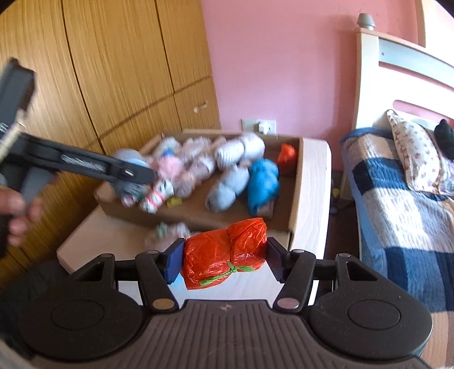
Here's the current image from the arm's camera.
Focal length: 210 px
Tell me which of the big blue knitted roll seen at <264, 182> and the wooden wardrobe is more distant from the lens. wooden wardrobe
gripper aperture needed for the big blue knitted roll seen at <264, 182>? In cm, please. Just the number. 4.5
